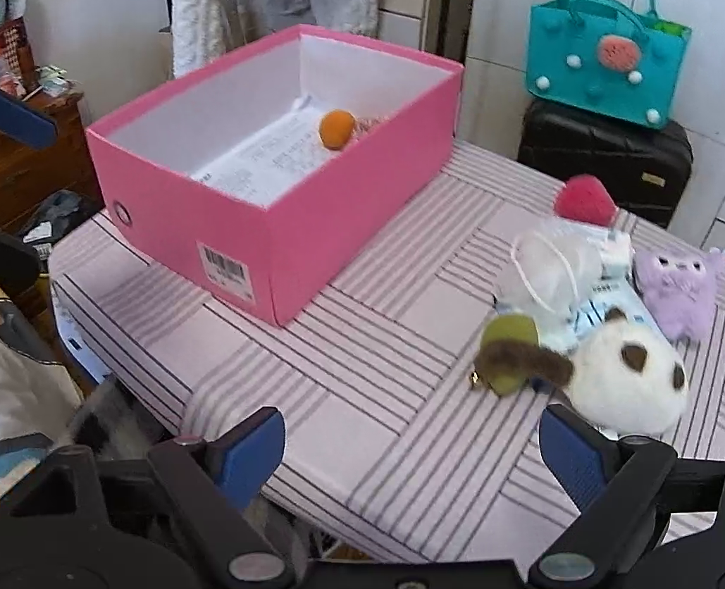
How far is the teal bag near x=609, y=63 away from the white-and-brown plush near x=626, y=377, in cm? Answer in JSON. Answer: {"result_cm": 75.6}
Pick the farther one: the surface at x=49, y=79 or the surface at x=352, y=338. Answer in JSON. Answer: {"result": "surface at x=49, y=79"}
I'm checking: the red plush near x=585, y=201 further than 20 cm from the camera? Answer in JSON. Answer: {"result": true}
